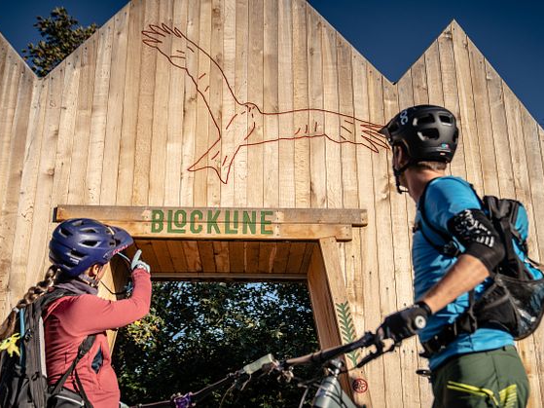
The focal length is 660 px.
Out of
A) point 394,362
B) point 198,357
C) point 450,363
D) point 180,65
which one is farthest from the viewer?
point 198,357

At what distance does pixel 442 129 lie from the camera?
309cm

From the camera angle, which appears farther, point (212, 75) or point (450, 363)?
point (212, 75)

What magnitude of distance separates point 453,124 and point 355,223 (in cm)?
322

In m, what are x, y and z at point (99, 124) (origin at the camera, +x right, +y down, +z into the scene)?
(-1.76, -0.82, 6.67)

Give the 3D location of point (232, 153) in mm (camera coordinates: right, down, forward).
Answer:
(-404, -513, 6625)

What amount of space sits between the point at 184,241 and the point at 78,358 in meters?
2.91

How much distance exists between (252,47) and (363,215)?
2.22 m

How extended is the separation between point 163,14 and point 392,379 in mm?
4490

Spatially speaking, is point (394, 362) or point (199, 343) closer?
point (394, 362)

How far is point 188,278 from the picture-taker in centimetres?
757

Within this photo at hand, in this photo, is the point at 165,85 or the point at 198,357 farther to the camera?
the point at 198,357

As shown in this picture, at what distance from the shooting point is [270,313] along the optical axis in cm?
1980

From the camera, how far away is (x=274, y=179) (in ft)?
21.4

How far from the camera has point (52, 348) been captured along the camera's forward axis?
137 inches

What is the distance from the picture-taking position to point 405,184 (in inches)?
128

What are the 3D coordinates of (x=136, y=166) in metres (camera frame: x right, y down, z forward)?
(-1.35, -0.38, 6.50)

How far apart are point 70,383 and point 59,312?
15.0 inches

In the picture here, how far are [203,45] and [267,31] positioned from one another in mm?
705

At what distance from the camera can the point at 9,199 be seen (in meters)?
6.33

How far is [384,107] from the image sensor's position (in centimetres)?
690

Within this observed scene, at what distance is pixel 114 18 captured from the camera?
7.17 m

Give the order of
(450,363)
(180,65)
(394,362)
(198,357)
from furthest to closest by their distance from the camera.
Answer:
1. (198,357)
2. (180,65)
3. (394,362)
4. (450,363)
